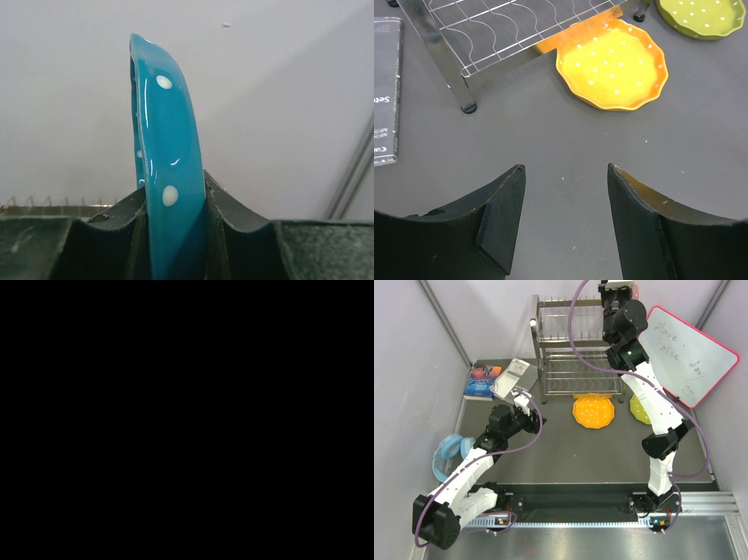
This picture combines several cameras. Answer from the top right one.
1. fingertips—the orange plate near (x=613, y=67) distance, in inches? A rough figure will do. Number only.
12
